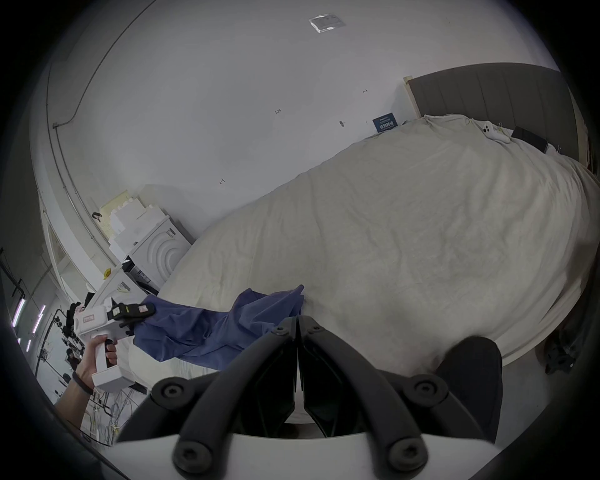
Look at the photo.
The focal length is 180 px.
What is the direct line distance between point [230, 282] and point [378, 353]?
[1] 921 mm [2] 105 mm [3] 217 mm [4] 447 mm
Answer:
[4] 447 mm
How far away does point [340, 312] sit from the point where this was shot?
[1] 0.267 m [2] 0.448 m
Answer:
[1] 0.267 m
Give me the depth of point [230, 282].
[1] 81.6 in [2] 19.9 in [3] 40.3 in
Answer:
[2] 19.9 in
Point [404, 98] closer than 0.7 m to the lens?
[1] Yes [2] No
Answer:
[2] No
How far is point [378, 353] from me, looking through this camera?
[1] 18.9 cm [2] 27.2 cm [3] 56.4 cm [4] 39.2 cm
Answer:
[1] 18.9 cm
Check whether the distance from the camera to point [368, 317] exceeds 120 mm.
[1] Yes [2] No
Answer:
[1] Yes
